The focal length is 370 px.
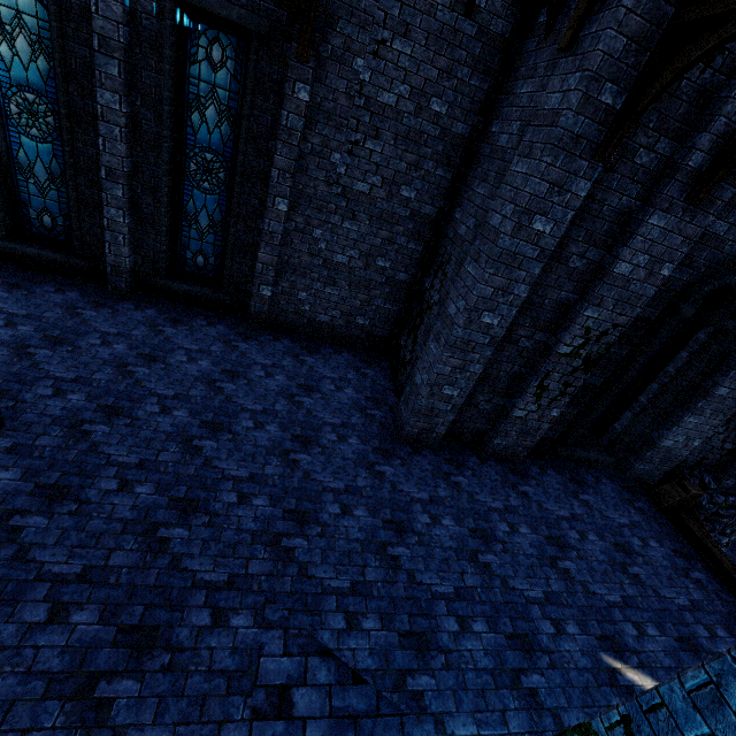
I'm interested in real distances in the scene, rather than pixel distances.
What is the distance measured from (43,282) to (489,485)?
1007 centimetres

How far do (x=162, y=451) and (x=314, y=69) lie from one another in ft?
22.4

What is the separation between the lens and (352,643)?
4.18m

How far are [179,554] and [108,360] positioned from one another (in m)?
4.00

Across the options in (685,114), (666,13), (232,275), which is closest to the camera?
(666,13)

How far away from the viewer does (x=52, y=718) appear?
3.05m

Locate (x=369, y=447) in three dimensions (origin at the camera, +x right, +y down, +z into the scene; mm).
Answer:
(32, 1486, 6840)

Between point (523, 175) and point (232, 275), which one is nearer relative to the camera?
point (523, 175)

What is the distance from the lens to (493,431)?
750 centimetres

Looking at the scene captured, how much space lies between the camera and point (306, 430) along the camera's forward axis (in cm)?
668

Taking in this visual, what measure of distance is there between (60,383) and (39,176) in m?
4.58

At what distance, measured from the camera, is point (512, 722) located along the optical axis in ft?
13.3

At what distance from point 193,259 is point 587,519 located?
9.97m

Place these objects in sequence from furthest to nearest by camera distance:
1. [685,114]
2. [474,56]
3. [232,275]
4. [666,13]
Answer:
[232,275] > [474,56] > [685,114] > [666,13]

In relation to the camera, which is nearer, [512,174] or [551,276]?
[512,174]

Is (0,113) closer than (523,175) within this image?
No

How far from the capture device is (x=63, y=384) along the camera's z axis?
5816 mm

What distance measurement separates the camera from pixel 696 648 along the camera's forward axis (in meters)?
5.56

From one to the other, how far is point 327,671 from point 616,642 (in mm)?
4238

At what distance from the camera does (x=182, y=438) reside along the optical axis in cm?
570

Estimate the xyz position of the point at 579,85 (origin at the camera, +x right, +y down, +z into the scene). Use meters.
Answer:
(2.42, -3.24, 4.22)

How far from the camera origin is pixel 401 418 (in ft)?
24.0

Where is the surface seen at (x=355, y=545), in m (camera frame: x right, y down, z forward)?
(-0.17, 2.49, 5.16)
